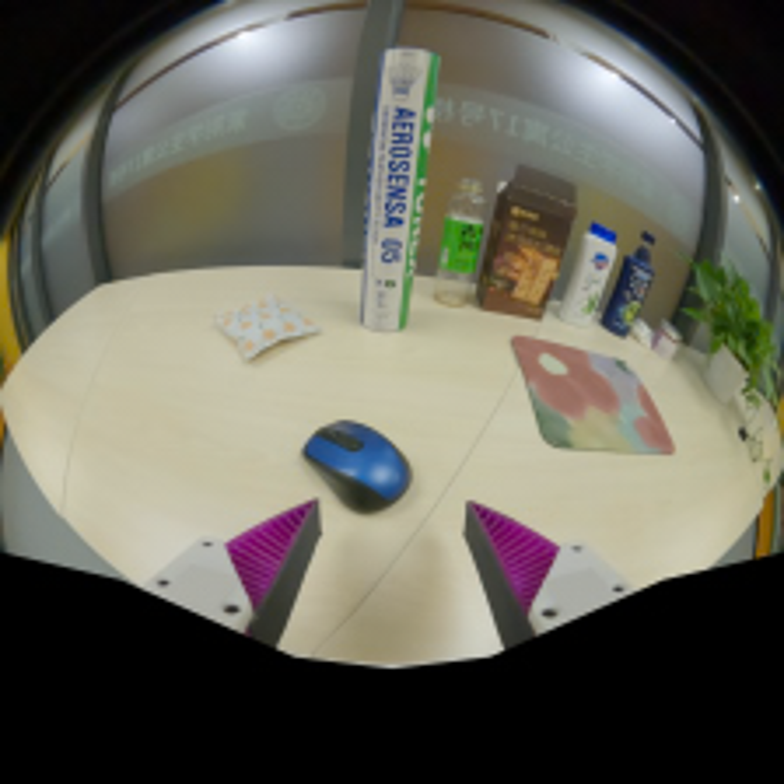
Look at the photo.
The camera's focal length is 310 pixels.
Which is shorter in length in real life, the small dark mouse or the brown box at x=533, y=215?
The small dark mouse.

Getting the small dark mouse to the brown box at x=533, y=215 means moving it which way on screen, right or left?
Right.

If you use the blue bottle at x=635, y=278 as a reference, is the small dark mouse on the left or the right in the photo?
Left.

